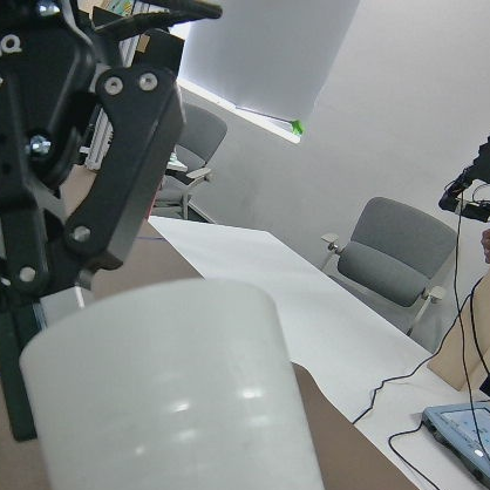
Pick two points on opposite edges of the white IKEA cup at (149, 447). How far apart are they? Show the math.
True span ≈ 6.6 cm
Endpoints: (48, 473), (303, 409)
Span in the image = sqrt((303 - 48)^2 + (473 - 409)^2) = 263 px
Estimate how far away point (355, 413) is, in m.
0.99
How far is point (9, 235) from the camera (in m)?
0.17
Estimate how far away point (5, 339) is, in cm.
16.7
